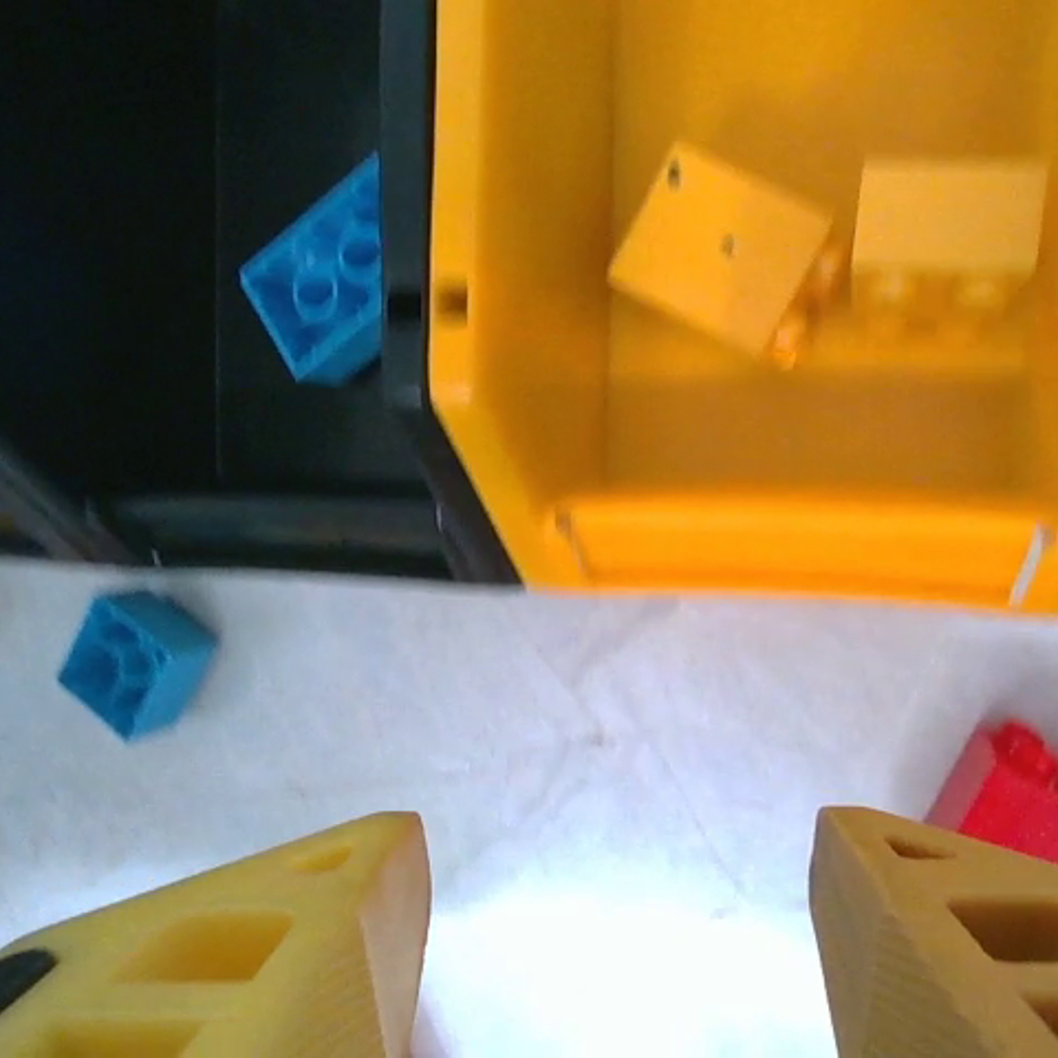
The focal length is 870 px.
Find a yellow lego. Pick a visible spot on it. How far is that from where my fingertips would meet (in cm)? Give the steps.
Where the fingertips would meet: pixel (616, 858), depth ≈ 9.3 cm
Yellow lego: pixel (732, 254), depth ≈ 18.1 cm
Ahead = object depth - fingertip depth = 18.1 - 9.3 = 8.8 cm
Right of the fingertips ≈ 2.6 cm
Down from the fingertips ≈ -9.3 cm
Straight-line distance = √(ahead² + right² + down²) = √(8.8² + 2.6² + (-9.3)²) = 13.1 cm
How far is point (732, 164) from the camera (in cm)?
21.0
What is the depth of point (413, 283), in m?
0.15
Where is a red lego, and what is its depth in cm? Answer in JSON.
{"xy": [1006, 794], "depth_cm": 17.5}
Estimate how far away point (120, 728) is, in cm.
25.0
